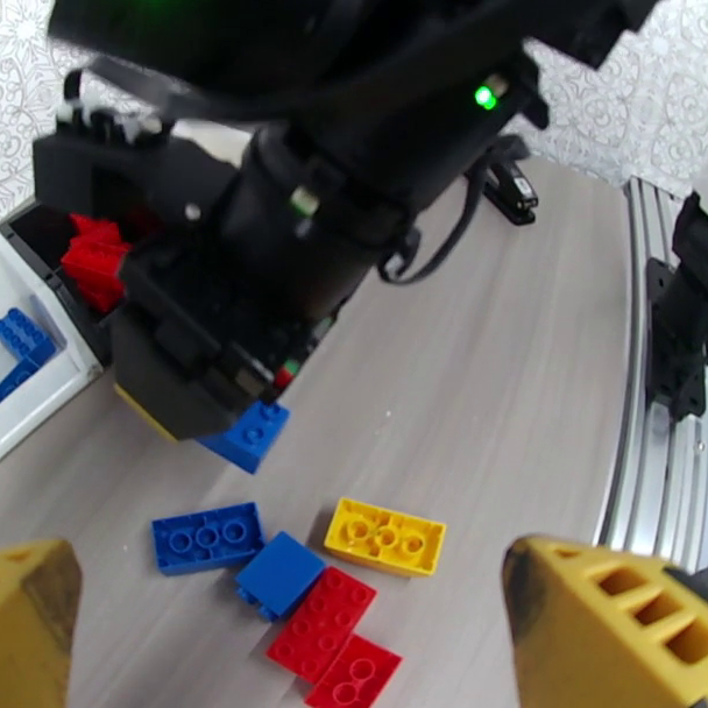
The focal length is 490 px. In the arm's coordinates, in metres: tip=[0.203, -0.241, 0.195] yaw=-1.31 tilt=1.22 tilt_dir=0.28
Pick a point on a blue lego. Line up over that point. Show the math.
Blue lego: pixel (221, 537)
Going straight down, the gripper lands at: (306, 648)
Error right in the picture ≈ -0.047 m
Error up in the picture ≈ 0.067 m
Picture right, in the arm's axes = (cos(yaw), sin(yaw)) = (cos(-1.31), sin(-1.31)) = (0.258, -0.966)
Picture up, in the arm's axes = (-sin(yaw), cos(yaw)) = (0.966, 0.258)
Move = error right × picture right + error up × picture up = -0.047 × (0.258, -0.966) + 0.067 × (0.966, 0.258) = (0.053, 0.063) m
New position = tip + move = (0.203, -0.241) + (0.053, 0.063) = (0.256, -0.178) m
Distance to move = √(0.053² + 0.063²) = 0.082 m
Lined up before moving (within 0.02 m)? 0.082 ≥ 0.02, so no
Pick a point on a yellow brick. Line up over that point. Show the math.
Yellow brick: pixel (393, 542)
Going straight down, the gripper lands at: (306, 648)
Error right in the picture ≈ 0.050 m
Error up in the picture ≈ 0.059 m
Picture right, in the arm's axes = (cos(yaw), sin(yaw)) = (cos(-1.31), sin(-1.31)) = (0.258, -0.966)
Picture up, in the arm's axes = (-sin(yaw), cos(yaw)) = (0.966, 0.258)
Move = error right × picture right + error up × picture up = 0.050 × (0.258, -0.966) + 0.059 × (0.966, 0.258) = (0.070, -0.033) m
New position = tip + move = (0.203, -0.241) + (0.070, -0.033) = (0.273, -0.274) m
Distance to move = √(0.070² + (-0.033)²) = 0.077 m
Lined up before moving (within 0.02 m)? 0.077 ≥ 0.02, so no
